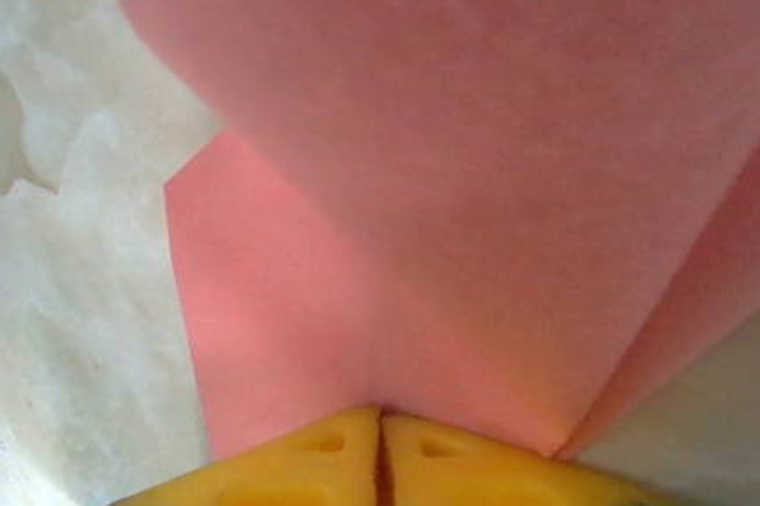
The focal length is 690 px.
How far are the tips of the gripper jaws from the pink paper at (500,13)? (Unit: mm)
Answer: 60 mm
